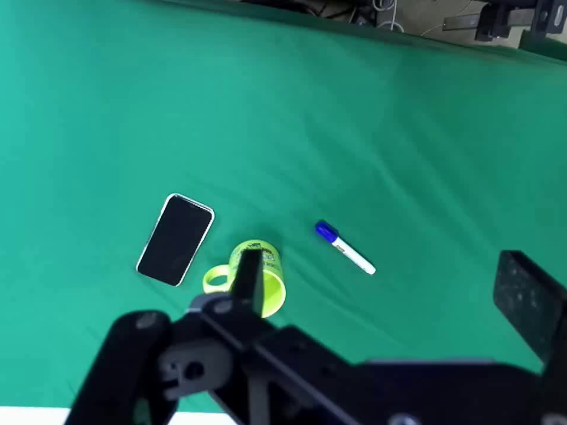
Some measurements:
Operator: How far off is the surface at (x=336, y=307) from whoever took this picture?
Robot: approx. 76.3 centimetres
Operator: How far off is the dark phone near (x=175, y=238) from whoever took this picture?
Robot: approx. 68.3 centimetres
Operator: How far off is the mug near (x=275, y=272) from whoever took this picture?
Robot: approx. 62.6 centimetres
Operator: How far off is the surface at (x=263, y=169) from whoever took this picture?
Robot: approx. 65.1 centimetres
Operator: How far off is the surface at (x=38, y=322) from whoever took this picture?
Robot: approx. 73.4 centimetres
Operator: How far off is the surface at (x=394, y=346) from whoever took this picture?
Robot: approx. 80.9 centimetres
